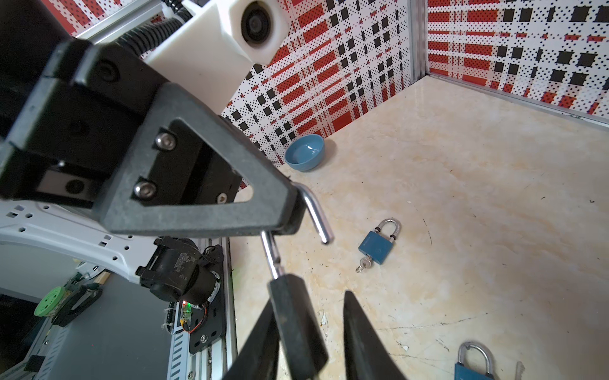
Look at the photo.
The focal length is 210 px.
the depth at the padlock located at 375,247 in metres? Format: JSON
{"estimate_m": 0.363}
Looking at the image, how far left or right of the fingertips is the padlock located at 375,247 in metres? Format: JSON Use signs: + is right.
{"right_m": 0.117}
